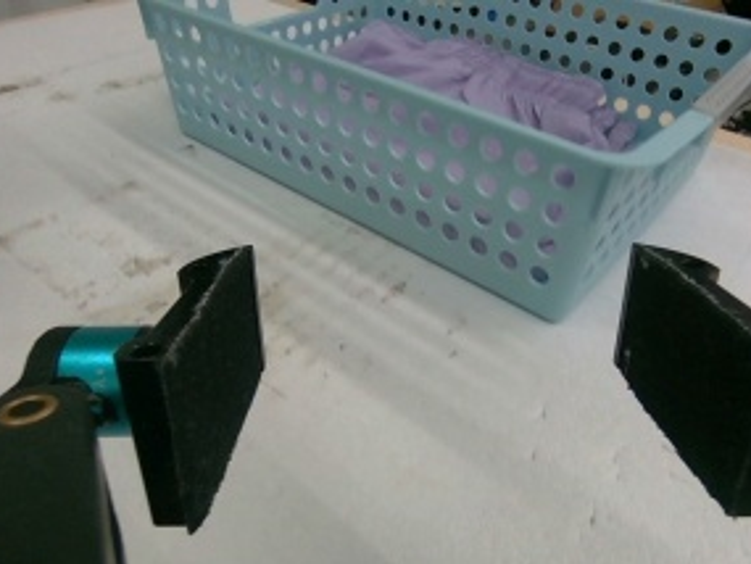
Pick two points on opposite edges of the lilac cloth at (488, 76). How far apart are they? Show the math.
Actual size ≈ 19.2 cm
Opposite edges: (359, 31), (633, 128)
Apparent size = √((633 - 359)² + (128 - 31)²) = 291 px
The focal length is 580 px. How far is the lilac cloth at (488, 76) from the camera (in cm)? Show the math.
Depth = focal length · actual size / apparent size = 580 · 19.2 / 291 = 38.3 cm
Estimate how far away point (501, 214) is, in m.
0.228
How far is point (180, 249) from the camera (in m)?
0.274
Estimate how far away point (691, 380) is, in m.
0.092
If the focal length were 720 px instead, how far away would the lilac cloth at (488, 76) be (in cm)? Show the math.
Depth = focal length · actual size / apparent size = 720 · 19.2 / 291 = 47.5 cm
